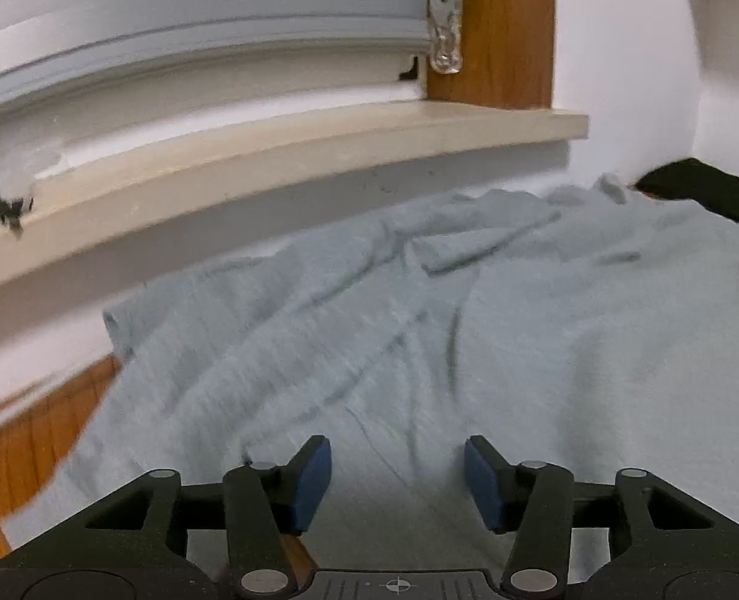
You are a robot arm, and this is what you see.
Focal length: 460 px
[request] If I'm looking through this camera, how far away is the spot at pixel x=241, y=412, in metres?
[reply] 0.194 m
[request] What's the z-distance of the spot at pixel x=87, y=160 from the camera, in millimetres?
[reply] 293 mm
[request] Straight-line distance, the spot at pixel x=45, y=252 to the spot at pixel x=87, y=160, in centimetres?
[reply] 13.2 cm
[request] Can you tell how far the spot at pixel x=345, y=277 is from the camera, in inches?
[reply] 11.6 in
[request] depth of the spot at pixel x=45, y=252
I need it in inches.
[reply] 7.8 in
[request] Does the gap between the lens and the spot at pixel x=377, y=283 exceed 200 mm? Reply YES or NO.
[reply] YES
